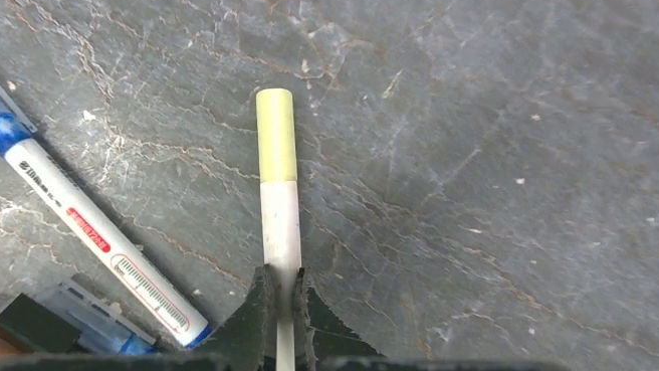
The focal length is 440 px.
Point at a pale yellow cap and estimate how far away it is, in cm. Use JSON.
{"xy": [275, 121], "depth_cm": 14.3}
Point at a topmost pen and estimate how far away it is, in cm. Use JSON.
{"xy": [6, 130], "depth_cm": 13.8}
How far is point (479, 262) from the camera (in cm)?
17.5
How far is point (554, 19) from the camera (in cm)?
17.0
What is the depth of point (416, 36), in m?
0.163
